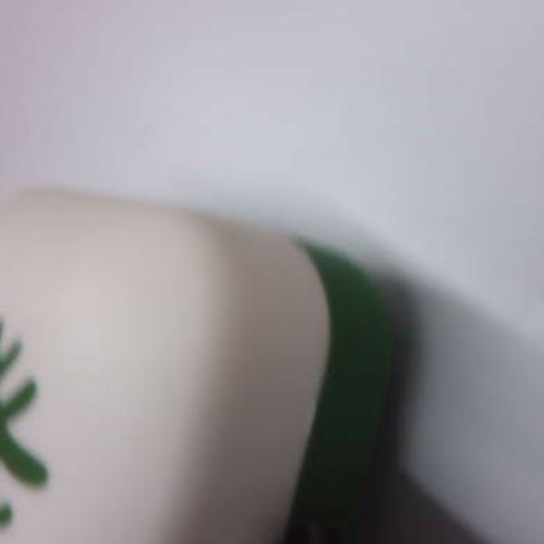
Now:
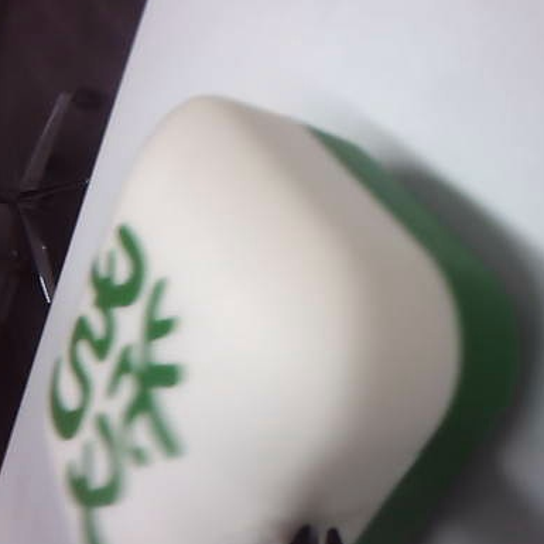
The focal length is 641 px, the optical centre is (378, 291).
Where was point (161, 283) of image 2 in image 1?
moved
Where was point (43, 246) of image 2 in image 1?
out of view
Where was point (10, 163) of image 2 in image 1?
out of view
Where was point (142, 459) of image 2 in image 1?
moved
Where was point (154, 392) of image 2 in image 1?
moved
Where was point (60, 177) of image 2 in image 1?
out of view
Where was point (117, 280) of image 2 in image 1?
moved
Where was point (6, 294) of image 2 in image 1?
out of view
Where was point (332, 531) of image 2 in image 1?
on the gripper
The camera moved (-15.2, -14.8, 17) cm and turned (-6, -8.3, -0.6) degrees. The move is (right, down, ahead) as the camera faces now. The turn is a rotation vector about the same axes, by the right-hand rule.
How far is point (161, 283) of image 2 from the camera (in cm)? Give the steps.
Same point in image 1: it moved, so can't triangulate
Estimated depth ≈ 11.4 cm
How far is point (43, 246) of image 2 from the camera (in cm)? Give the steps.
Same point in image 1: out of view, so can't triangulate
Estimated depth ≈ 164.3 cm
